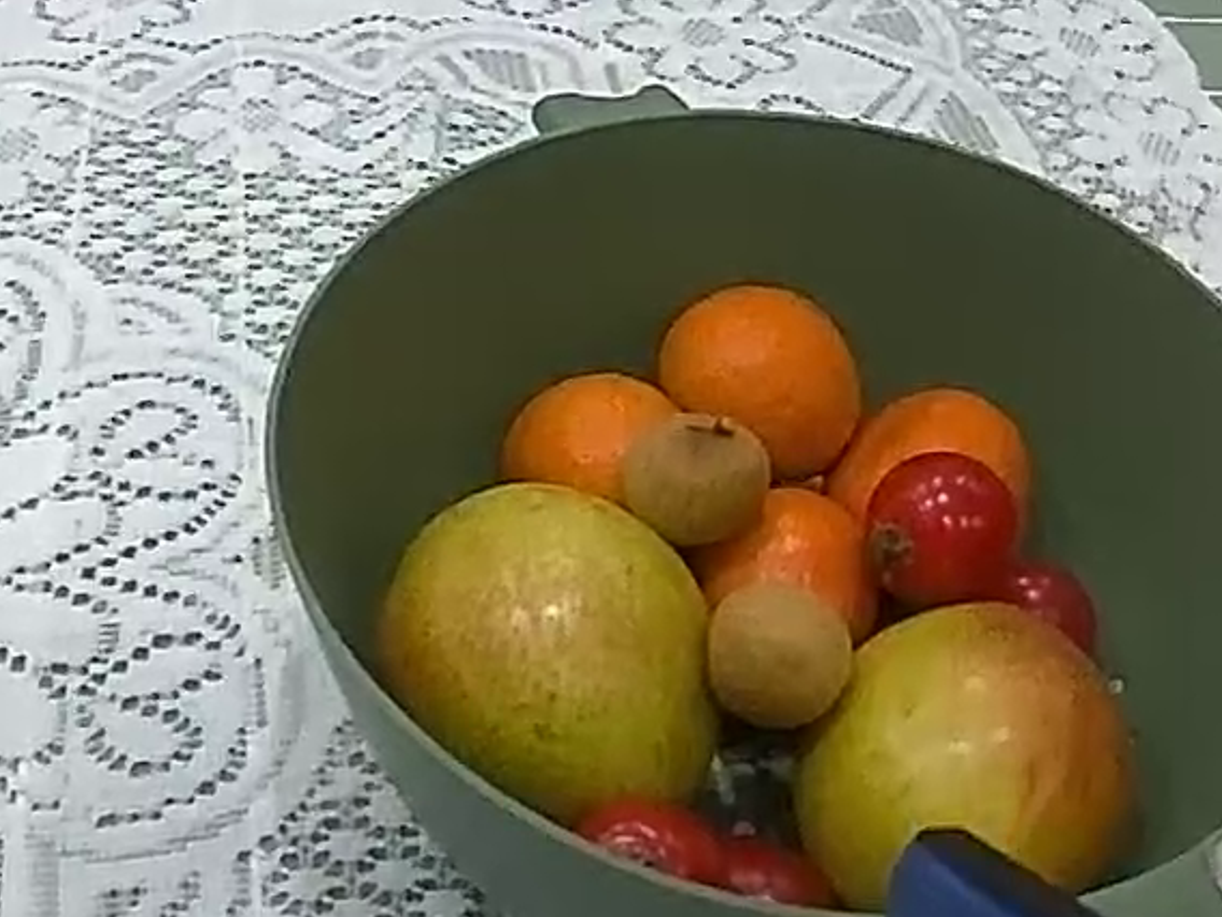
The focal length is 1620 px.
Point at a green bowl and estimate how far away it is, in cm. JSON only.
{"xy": [1182, 476], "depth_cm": 30.3}
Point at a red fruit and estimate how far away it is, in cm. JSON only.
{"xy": [943, 526], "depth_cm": 28.9}
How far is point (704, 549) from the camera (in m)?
0.31
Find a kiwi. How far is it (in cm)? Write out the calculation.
Pixel: (693, 476)
Edges: (642, 433), (751, 520)
Apparent size = √((751 - 642)² + (520 - 433)²) = 139 px
True size ≈ 2.6 cm
Depth = focal length × true size / apparent size = 1620 × 2.6 / 139 = 30.3 cm
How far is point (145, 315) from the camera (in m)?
0.42
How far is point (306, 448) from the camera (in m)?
0.29
